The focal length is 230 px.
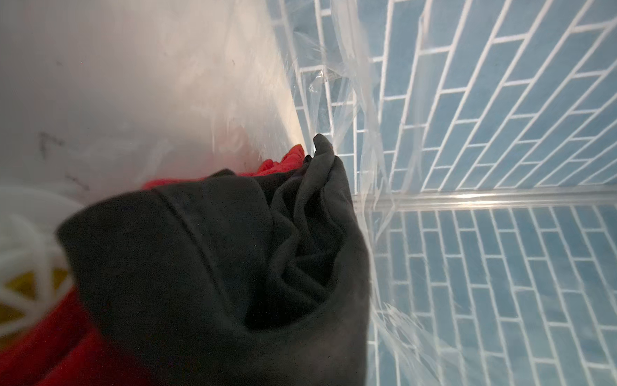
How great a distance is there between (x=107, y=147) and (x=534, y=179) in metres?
0.733

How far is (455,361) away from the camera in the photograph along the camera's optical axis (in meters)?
0.458

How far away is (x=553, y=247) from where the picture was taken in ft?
1.707

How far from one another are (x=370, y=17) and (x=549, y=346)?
0.636 metres

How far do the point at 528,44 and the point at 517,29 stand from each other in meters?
0.028

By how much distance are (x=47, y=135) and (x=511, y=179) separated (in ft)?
2.339

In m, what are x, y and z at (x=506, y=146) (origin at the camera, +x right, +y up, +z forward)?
(0.371, 0.079, 0.453)

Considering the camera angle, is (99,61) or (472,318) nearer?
(99,61)

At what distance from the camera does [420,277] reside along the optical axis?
0.544 meters

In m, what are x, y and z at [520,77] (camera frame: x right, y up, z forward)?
(0.288, 0.146, 0.337)

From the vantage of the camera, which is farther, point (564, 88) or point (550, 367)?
point (550, 367)

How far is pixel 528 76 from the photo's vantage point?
0.337 metres

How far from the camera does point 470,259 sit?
54.1 cm

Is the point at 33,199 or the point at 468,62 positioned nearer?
the point at 33,199

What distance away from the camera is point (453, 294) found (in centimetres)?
51.4

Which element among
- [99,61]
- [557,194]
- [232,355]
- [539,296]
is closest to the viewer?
[232,355]

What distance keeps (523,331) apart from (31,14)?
2.347 feet

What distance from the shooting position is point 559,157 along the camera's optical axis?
1.541 ft

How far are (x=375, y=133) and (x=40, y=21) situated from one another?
1.404ft

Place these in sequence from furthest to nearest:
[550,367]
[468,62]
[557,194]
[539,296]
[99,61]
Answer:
[557,194]
[539,296]
[550,367]
[468,62]
[99,61]

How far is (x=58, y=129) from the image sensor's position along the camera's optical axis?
6.9 cm

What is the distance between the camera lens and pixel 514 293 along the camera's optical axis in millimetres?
494

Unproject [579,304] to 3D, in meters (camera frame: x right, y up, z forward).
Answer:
(0.549, -0.211, 0.465)
